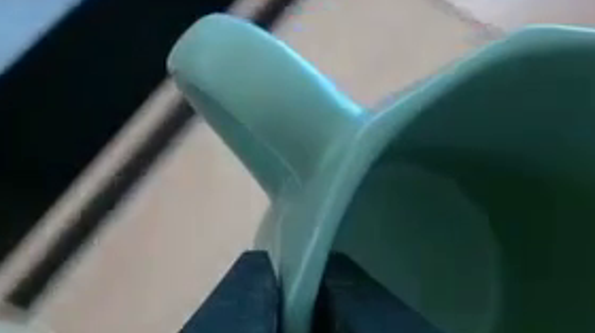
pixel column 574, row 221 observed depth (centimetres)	14.5
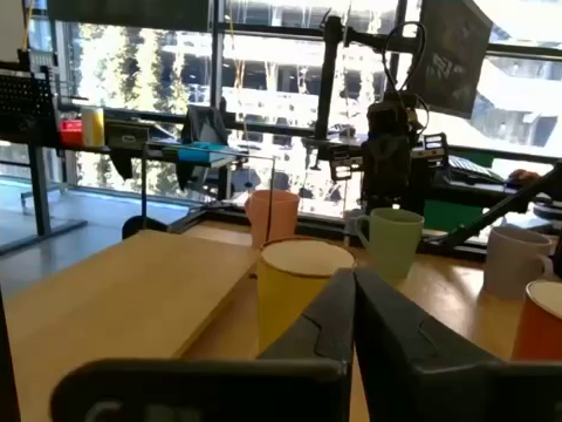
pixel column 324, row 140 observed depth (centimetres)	133.2
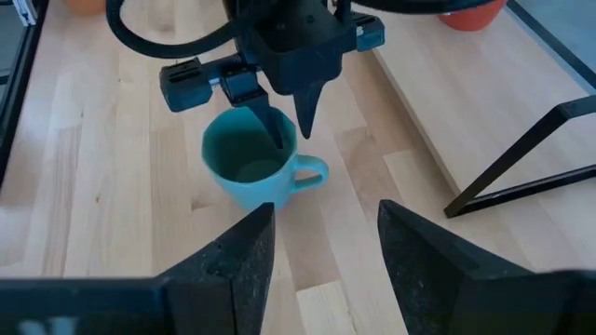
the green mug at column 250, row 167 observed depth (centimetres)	36.0
